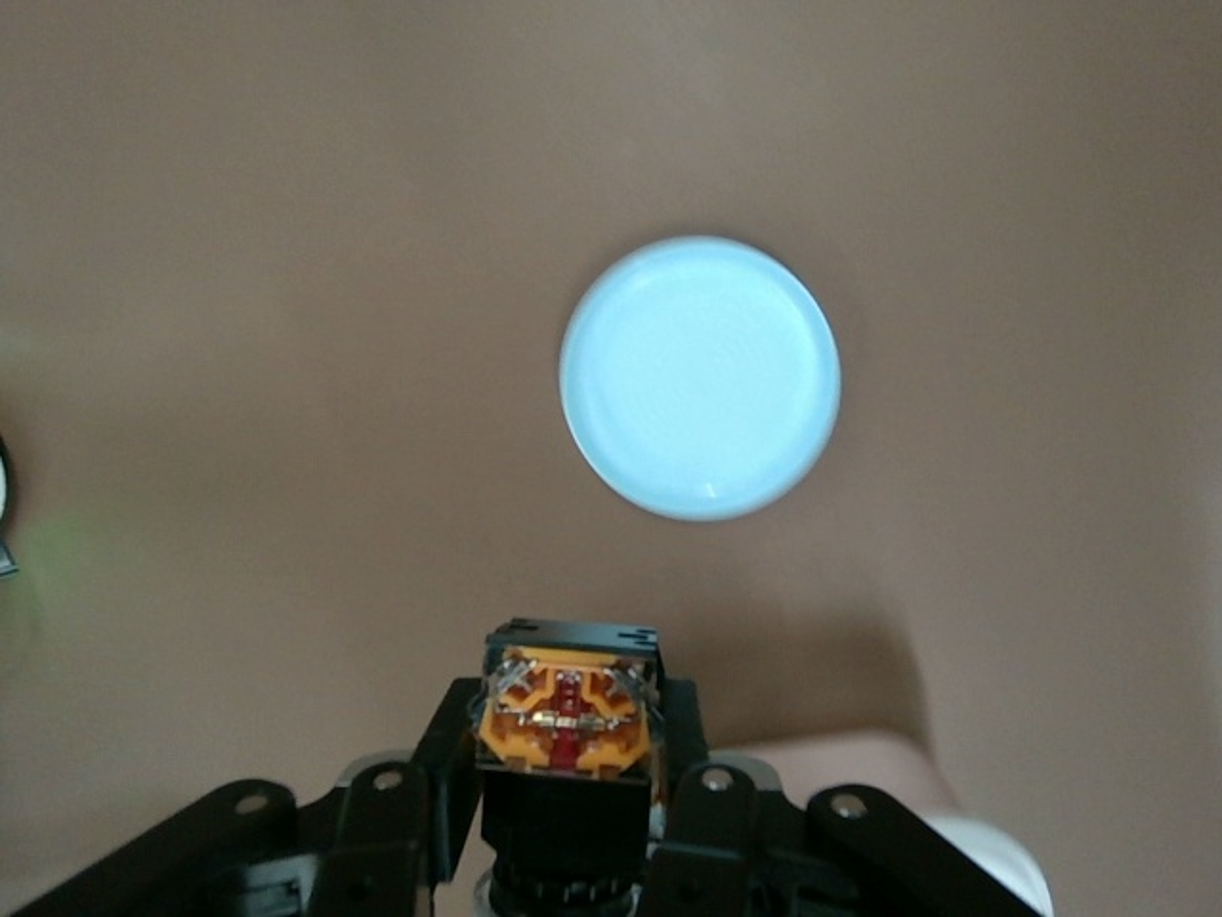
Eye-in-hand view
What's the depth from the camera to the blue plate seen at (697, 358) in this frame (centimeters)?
Roughly 50.6 centimeters
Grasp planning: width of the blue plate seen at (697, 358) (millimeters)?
Roughly 186 millimeters
